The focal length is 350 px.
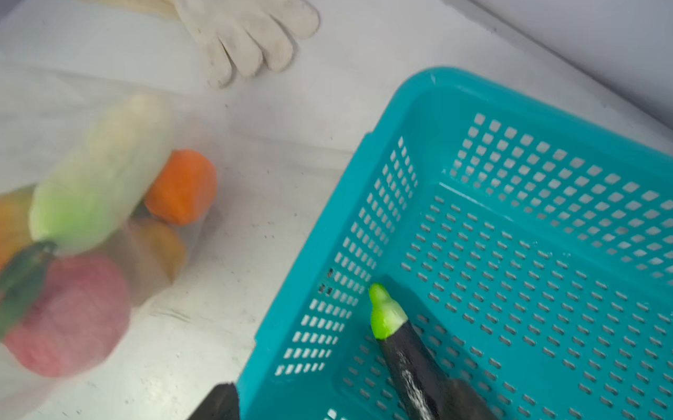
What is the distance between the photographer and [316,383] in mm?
279

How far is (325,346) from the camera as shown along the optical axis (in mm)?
272

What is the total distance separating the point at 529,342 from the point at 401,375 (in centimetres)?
10.8

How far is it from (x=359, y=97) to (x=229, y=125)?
135 mm

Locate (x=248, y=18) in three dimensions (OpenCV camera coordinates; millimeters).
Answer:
(-96, -196, 379)

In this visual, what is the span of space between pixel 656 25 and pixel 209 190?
37.3 centimetres

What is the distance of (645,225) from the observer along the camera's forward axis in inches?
9.00

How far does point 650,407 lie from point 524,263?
12.1 cm

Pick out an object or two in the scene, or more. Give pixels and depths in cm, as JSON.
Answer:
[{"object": "teal basket", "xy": [388, 177], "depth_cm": 24.6}, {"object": "eggplant", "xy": [405, 357], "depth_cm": 26.0}]

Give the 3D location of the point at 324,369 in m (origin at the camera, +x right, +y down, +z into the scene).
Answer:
(-0.009, 0.119, 0.288)

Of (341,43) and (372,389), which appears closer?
(372,389)

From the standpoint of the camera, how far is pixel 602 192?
0.226 meters

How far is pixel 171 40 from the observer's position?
0.398 metres

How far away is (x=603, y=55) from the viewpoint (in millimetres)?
305

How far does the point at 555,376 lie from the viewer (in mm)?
272

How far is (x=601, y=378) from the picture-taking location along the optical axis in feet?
0.874

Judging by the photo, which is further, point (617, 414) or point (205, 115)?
point (205, 115)

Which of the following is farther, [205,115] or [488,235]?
[205,115]
